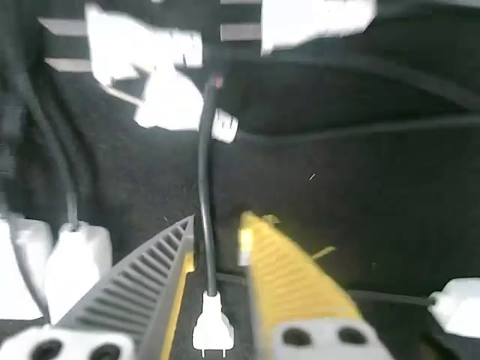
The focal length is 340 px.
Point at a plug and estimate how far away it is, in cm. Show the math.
Location: (214, 334)
Opposite edges: (196, 324), (229, 324)
Size in the image = 229 - 196 = 33 px
Real size ~ 1.9 cm
Distance from the camera = focal length * real size / size in the image = 340 * 1.9 / 33 = 19.6 cm
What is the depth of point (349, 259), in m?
0.178
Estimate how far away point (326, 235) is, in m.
0.168
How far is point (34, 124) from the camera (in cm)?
13.2
